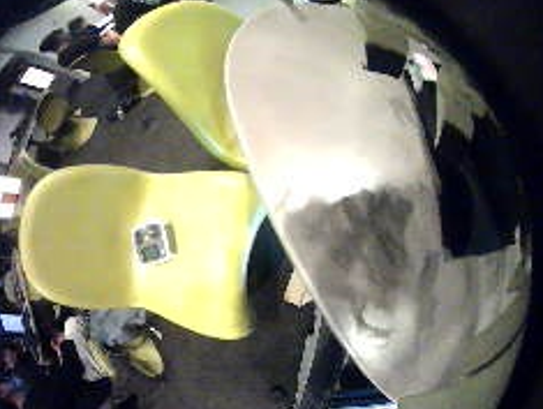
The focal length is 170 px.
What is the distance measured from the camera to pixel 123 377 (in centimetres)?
42.0

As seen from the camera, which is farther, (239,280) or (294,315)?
(294,315)

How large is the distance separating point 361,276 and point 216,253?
0.409m

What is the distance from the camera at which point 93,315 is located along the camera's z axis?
0.479 meters

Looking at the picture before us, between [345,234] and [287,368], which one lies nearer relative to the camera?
[345,234]

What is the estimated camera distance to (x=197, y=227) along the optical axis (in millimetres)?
484

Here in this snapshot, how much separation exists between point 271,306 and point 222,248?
22.68 inches

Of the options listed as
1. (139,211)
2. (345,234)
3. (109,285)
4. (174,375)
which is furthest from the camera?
(174,375)

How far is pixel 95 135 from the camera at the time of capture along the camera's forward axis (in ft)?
4.702

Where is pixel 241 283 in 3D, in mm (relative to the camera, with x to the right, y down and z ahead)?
(-78, 218, 445)

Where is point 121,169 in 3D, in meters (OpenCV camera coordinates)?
(-0.443, -0.145, 0.422)

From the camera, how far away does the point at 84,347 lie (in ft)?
1.077

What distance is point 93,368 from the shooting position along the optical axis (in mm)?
284

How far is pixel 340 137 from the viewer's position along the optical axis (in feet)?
0.532

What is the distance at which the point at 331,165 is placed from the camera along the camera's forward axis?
156 mm

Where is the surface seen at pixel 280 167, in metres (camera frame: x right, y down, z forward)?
(0.009, -0.033, 0.160)

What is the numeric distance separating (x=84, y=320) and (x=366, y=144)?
4.384 feet

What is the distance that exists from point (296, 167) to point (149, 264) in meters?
0.572

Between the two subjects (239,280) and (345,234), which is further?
(239,280)

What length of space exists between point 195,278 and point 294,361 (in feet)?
2.772

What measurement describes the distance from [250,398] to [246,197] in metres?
1.270

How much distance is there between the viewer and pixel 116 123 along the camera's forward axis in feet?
4.583

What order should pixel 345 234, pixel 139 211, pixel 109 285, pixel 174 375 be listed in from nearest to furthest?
1. pixel 345 234
2. pixel 109 285
3. pixel 139 211
4. pixel 174 375
